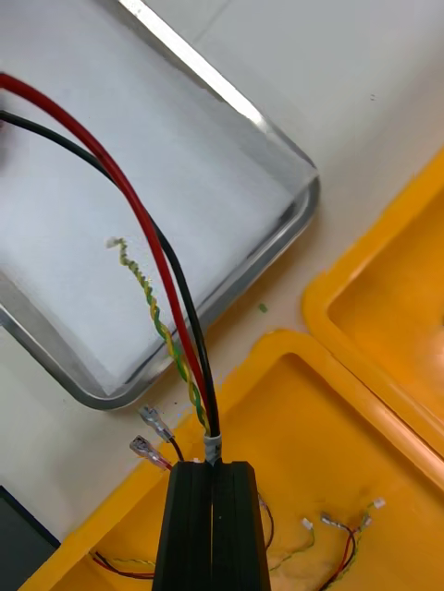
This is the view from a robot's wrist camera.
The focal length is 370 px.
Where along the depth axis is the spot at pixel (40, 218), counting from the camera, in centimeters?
Roughly 30.9 centimeters.
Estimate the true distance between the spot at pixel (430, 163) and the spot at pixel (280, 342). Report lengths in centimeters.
Straight line: 14.8 centimeters.
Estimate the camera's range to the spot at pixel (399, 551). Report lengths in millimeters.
The camera is 302 millimeters from the spot at pixel (399, 551).
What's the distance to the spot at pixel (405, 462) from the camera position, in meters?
It's about 0.298 meters away.
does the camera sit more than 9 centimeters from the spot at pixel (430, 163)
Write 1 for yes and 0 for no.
1
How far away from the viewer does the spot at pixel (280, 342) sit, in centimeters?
Close to 23.8 centimeters.
